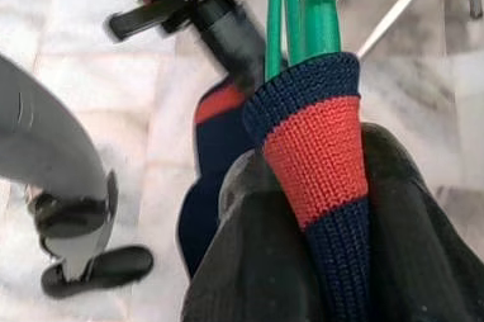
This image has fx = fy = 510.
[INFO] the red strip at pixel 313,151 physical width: 1.2 centimeters
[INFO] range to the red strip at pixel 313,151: 6.3 centimeters
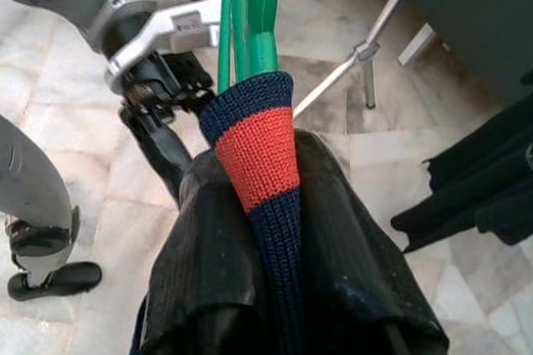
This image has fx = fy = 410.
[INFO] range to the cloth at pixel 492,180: 81.4 centimeters
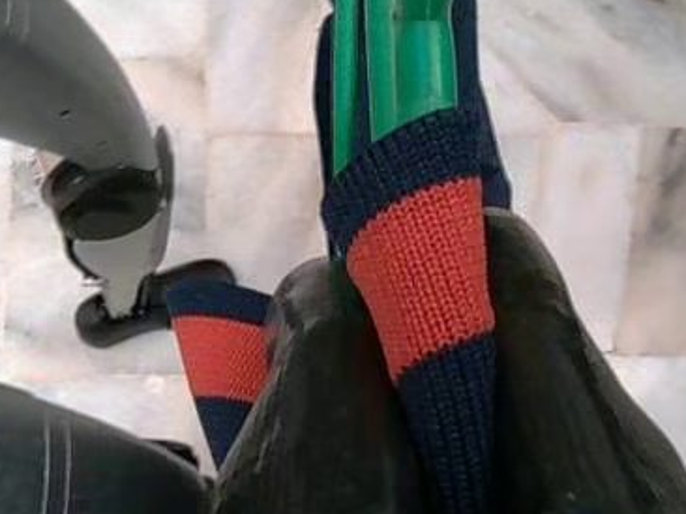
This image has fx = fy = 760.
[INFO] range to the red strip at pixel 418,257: 6.2 centimeters
